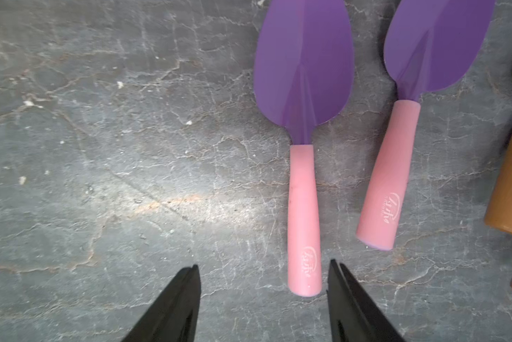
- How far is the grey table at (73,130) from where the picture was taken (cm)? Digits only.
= 17.2
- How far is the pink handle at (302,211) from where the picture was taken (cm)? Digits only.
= 17.0
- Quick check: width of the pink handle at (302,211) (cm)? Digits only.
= 2.2
